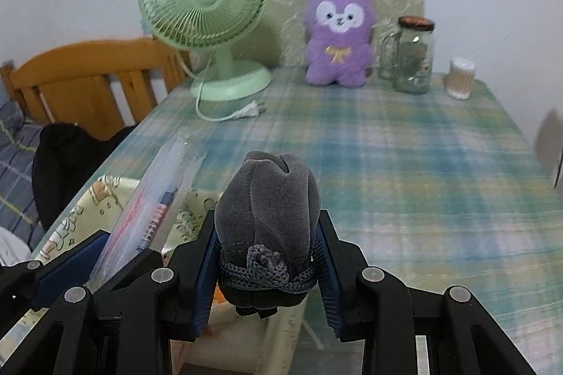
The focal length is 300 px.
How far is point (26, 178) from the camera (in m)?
0.700
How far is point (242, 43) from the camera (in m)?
0.669
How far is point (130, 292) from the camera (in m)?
0.070
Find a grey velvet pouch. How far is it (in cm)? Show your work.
Position in the image: (267, 211)
Edges: (216, 230), (313, 236)
Span in pixels = sqrt((313 - 216)**2 + (236 - 230)**2) = 97 px
Real span ~ 3.2 cm
Distance = focal length * real span / span in pixels = 300 * 3.2 / 97 = 9.9 cm
